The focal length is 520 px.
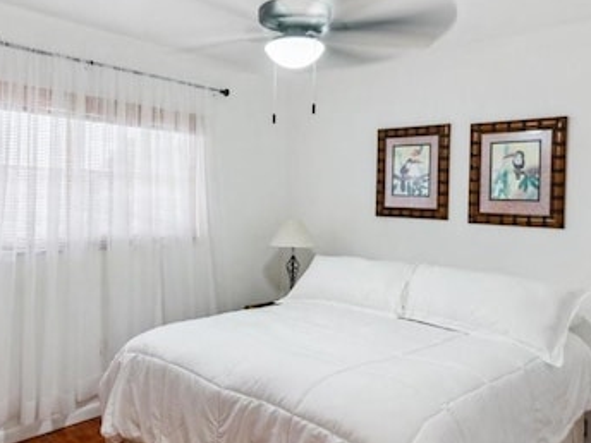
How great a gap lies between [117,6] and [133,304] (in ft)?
5.93

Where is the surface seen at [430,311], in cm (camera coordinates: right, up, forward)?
(71, -48, 289)

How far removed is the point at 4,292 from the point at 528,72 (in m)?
3.21

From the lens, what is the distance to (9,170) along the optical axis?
267 cm

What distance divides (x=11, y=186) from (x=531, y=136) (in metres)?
2.95

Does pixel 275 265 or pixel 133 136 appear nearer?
pixel 133 136

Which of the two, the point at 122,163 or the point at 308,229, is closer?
the point at 122,163

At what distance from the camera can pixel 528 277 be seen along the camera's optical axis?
3.16m

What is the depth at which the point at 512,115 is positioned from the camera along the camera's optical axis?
3200mm

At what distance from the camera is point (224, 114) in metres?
3.86

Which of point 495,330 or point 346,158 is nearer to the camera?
point 495,330

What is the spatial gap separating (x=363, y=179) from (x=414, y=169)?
431mm

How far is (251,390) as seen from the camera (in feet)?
6.22

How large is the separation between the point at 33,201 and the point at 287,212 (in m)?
2.13

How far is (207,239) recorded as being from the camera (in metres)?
3.69

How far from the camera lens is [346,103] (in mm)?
3957

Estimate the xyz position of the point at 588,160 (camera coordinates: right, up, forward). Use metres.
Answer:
(1.57, 0.34, 2.96)

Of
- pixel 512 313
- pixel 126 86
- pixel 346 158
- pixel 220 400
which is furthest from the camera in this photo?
pixel 346 158

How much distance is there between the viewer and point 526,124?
10.3 ft

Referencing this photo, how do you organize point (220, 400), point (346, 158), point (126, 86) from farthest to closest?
1. point (346, 158)
2. point (126, 86)
3. point (220, 400)

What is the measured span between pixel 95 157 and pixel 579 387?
282 cm

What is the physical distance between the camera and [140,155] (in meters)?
3.26

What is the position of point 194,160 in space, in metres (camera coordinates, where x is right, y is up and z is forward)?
(-0.72, 0.44, 3.61)
